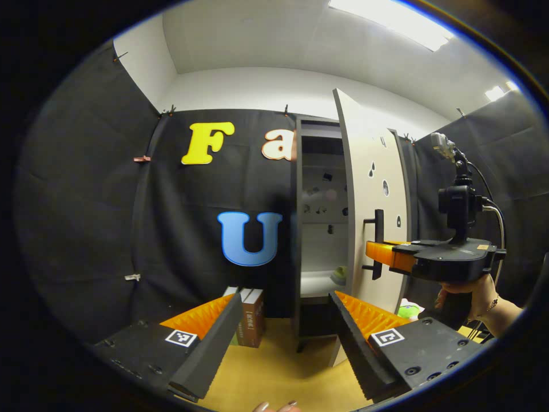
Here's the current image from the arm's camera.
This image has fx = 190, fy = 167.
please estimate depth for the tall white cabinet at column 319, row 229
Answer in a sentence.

The depth of the tall white cabinet at column 319, row 229 is 31.5in.

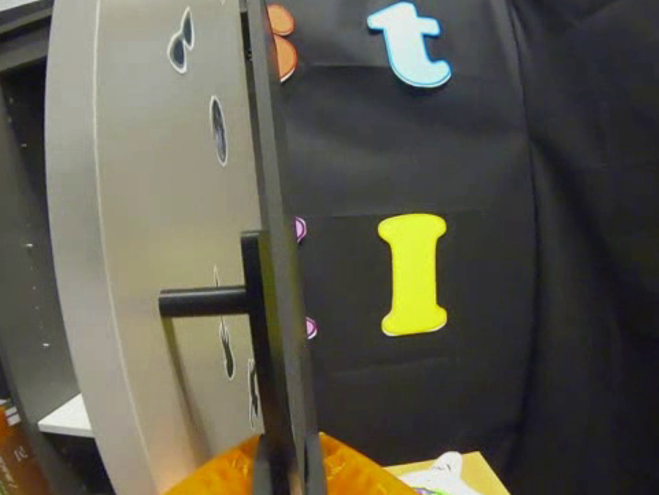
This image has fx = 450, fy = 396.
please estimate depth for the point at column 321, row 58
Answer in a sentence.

The depth of the point at column 321, row 58 is 35.9in.

